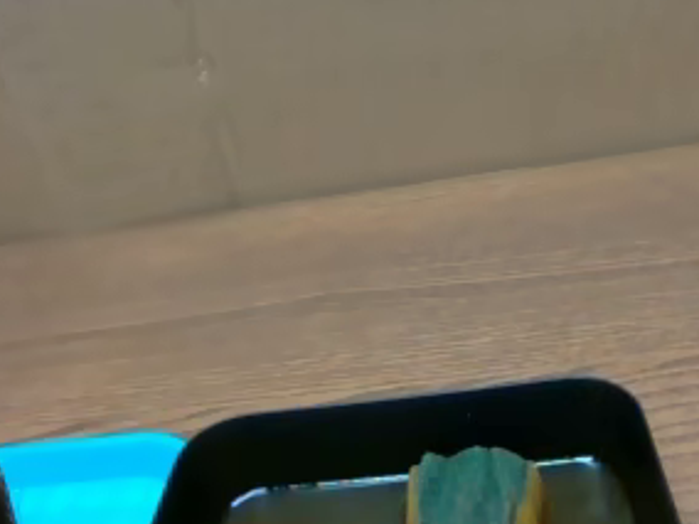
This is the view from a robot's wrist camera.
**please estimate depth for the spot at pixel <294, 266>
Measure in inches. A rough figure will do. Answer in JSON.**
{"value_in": 22}

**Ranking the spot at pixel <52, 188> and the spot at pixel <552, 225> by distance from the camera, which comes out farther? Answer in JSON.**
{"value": "spot at pixel <52, 188>"}

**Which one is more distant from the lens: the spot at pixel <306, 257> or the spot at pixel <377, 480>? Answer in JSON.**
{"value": "spot at pixel <306, 257>"}

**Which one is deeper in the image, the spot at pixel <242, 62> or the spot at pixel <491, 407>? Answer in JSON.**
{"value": "spot at pixel <242, 62>"}

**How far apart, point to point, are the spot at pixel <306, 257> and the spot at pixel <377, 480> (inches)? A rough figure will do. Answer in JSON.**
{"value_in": 9}

